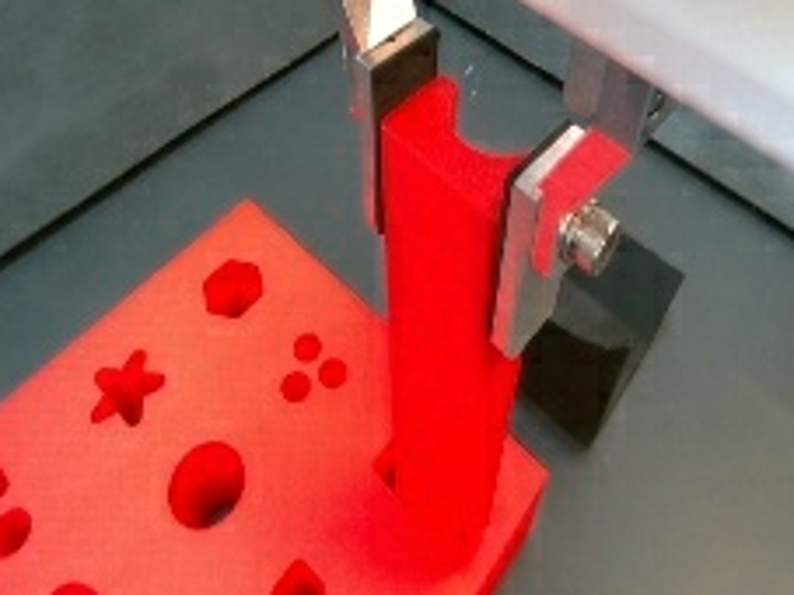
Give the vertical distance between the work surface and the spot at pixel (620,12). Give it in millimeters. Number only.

246

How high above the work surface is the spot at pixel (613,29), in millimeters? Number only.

244

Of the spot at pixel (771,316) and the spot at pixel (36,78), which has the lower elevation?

spot at pixel (771,316)

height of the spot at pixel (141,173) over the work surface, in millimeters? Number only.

0

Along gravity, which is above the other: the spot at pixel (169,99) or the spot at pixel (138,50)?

spot at pixel (138,50)

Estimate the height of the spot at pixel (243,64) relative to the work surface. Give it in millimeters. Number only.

17

